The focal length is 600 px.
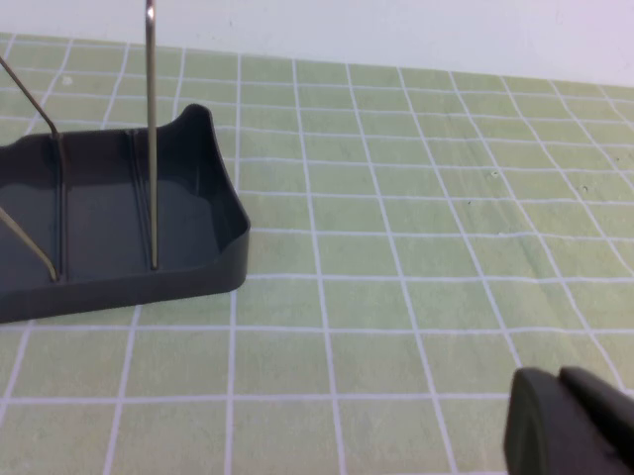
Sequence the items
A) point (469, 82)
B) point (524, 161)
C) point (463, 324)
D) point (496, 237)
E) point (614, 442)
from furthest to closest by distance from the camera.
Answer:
point (469, 82), point (524, 161), point (496, 237), point (463, 324), point (614, 442)

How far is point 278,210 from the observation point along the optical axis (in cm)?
40.3

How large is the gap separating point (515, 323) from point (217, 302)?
6.88 inches

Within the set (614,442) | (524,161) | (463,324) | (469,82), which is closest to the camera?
(614,442)

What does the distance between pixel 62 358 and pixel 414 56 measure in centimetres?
43.9

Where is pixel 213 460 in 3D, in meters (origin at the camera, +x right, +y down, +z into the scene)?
(-0.045, 0.093, 0.267)

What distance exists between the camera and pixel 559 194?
46.7cm

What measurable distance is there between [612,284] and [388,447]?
0.681 feet

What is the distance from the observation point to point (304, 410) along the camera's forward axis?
0.292 metres

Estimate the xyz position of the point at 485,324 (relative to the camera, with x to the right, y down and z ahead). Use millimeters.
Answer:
(100, 43, 353)

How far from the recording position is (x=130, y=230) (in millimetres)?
372

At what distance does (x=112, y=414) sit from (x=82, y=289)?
6.8 cm

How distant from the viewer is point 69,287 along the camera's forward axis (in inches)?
12.01

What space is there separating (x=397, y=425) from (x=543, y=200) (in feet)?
0.802

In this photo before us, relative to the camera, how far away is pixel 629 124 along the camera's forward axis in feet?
1.876

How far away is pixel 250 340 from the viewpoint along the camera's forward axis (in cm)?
31.8

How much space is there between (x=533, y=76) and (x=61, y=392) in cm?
53.3

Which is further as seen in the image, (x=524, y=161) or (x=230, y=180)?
(x=524, y=161)

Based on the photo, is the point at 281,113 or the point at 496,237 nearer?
the point at 496,237

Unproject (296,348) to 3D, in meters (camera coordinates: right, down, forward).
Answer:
(-0.010, 0.052, 0.319)

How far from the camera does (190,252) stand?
0.361m

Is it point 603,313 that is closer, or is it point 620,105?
point 603,313

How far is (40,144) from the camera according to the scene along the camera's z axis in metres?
0.394
